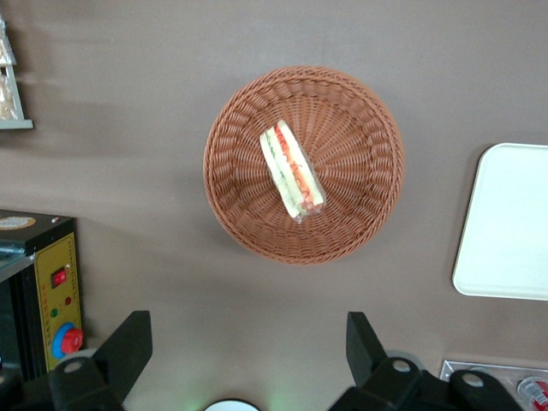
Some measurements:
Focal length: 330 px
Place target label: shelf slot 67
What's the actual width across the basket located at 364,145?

29.0 centimeters

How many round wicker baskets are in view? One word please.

One

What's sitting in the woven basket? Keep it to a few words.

A wrapped sandwich

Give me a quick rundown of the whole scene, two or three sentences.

A brown wicker basket holding a wrapped sandwich sits on a plain grey surface, with a white tray at the right edge. On the left there's a black and yellow machine with a red knob, plus part of a rack holding wrapped items. Black gripper fingers show along the bottom.

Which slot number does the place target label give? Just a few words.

Slot 67

